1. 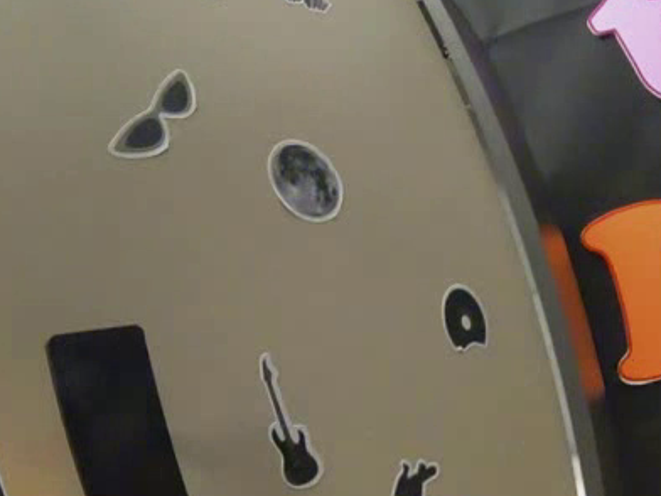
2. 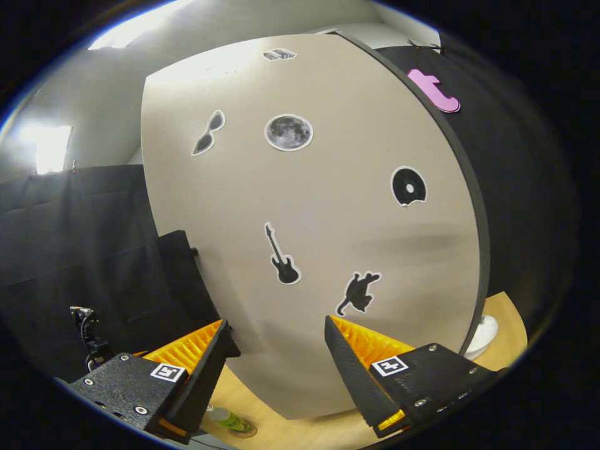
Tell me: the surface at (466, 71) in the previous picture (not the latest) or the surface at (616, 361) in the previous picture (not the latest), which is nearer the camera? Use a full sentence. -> Of the two, the surface at (466, 71) in the previous picture (not the latest) and the surface at (616, 361) in the previous picture (not the latest), the one nearest the camera is the surface at (466, 71) in the previous picture (not the latest).
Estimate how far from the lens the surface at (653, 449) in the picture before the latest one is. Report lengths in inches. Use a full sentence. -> Looking through the camera, the surface at (653, 449) in the picture before the latest one is about 26.2 inches away.
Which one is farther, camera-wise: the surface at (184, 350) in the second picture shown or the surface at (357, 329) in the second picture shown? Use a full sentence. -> When the surface at (184, 350) in the second picture shown and the surface at (357, 329) in the second picture shown are compared by camera distance, the farther is the surface at (357, 329) in the second picture shown.
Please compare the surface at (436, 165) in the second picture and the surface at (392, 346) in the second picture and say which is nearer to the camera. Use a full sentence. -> Of the surface at (436, 165) in the second picture and the surface at (392, 346) in the second picture, the lower depth value goes to the surface at (392, 346) in the second picture.
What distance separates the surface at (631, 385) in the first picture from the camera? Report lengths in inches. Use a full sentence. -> The camera depth at the surface at (631, 385) in the first picture is 27.5 inches.
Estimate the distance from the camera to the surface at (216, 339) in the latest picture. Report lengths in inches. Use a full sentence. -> The distance between the lens and the surface at (216, 339) in the latest picture is 4.0 inches.
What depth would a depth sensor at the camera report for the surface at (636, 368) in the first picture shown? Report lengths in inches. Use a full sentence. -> The surface at (636, 368) in the first picture shown lies at roughly 27.4 inches from the camera.
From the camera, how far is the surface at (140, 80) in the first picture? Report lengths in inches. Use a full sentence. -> The camera sees the surface at (140, 80) in the first picture at a depth of 8.5 inches.
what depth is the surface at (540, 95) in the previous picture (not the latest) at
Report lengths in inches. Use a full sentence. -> The image puts the surface at (540, 95) in the previous picture (not the latest) at a depth of 31.9 inches.
